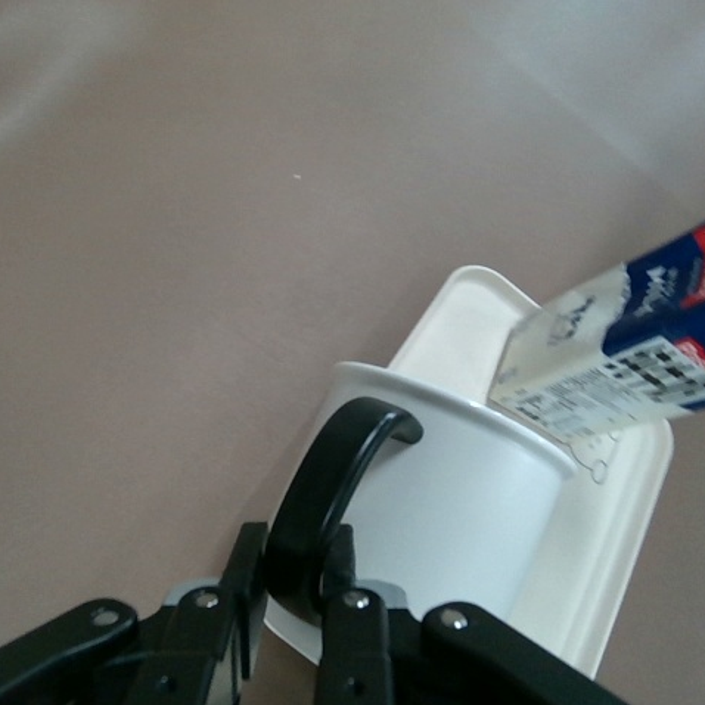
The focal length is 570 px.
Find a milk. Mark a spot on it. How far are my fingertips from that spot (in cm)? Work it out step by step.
Where the fingertips would meet: at (294, 576), depth ≈ 16.4 cm
Milk: at (658, 342), depth ≈ 29.1 cm
Ahead = object depth - fingertip depth = 29.1 - 16.4 = 12.7 cm
Right of the fingertips ≈ 17.9 cm
Down from the fingertips ≈ -7.1 cm
Straight-line distance = √(ahead² + right² + down²) = √(12.7² + 17.9² + (-7.1)²) = 23.1 cm
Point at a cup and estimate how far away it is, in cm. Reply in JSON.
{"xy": [459, 502], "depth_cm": 16.5}
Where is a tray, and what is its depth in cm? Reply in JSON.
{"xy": [621, 553], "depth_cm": 40.9}
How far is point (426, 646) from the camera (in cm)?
10.8
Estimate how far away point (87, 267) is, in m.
0.363
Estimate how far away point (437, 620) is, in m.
0.110
